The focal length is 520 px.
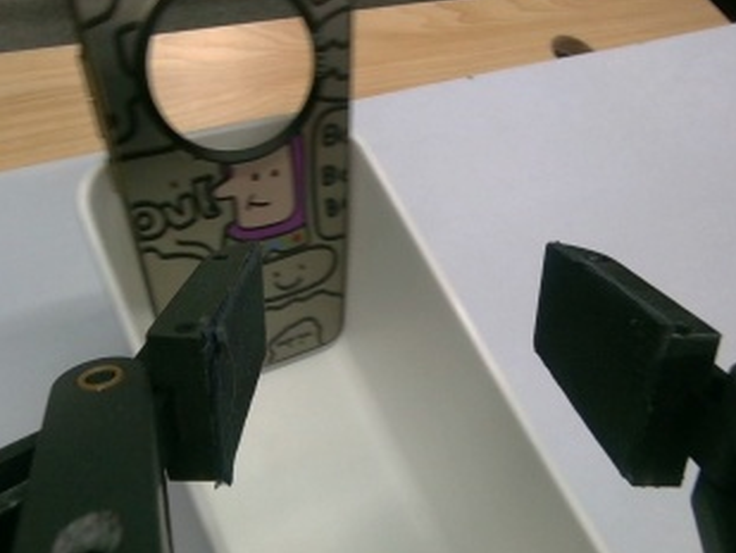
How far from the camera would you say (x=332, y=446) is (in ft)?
0.75

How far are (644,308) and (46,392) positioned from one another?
8.93 inches

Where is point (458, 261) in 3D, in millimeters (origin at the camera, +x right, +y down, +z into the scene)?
(52, -9, 301)

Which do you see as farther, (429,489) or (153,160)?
(429,489)

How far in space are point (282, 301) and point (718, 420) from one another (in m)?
0.16

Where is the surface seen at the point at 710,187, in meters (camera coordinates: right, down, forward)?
(0.260, -0.068, 0.399)

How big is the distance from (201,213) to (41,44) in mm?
1298

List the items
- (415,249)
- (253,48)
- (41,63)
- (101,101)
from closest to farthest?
1. (101,101)
2. (415,249)
3. (41,63)
4. (253,48)

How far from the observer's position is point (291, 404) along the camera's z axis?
0.23m

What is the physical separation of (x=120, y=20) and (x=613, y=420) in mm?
142

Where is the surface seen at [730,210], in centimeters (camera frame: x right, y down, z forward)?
(27.0, -4.9, 39.2)

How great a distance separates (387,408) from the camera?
23.1 cm

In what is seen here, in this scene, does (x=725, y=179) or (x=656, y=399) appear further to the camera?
(x=725, y=179)

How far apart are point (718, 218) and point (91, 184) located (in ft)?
1.35

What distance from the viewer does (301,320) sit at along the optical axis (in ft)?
0.74

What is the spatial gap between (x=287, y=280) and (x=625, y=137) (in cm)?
31.6

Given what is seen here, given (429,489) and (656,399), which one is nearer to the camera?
(656,399)

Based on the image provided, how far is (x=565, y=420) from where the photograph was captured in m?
0.27

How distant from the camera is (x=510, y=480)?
0.17 metres

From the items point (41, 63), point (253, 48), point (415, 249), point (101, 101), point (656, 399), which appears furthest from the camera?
point (253, 48)

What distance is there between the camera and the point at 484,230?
1.041 ft

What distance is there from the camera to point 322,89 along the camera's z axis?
16.6cm

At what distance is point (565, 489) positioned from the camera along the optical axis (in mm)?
152
